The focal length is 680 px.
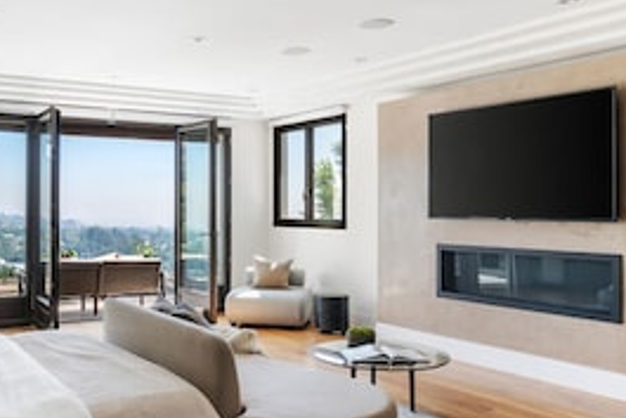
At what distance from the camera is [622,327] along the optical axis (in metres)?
5.28

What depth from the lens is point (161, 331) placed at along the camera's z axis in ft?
10.4

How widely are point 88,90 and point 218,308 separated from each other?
302 cm

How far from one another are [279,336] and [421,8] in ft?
12.6

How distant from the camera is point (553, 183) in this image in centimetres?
563

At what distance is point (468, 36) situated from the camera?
5752 mm

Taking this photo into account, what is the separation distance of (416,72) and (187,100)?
2.77 meters

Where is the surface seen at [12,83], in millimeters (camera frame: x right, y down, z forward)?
(-3103, -1295, 6667)

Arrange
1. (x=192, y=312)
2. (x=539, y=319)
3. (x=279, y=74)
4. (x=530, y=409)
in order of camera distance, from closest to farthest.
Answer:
1. (x=192, y=312)
2. (x=530, y=409)
3. (x=539, y=319)
4. (x=279, y=74)

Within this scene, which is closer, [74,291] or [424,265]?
[424,265]

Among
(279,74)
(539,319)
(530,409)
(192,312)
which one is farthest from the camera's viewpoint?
(279,74)

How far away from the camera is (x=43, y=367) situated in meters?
2.99

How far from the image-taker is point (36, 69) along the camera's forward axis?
20.7ft

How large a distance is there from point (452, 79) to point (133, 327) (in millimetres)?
4294

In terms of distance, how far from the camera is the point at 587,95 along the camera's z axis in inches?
215

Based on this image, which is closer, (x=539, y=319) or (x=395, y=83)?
(x=539, y=319)

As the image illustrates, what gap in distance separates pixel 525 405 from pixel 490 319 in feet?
4.00

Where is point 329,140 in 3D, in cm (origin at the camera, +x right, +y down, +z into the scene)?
(14, -81, 842)

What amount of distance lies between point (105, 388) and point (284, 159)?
6624mm

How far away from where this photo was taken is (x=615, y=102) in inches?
209

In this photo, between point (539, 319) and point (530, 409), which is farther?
point (539, 319)

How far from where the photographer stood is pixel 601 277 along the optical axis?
5.47m

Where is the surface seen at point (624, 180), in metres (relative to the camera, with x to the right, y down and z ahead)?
(2.14, -0.19, 5.32)
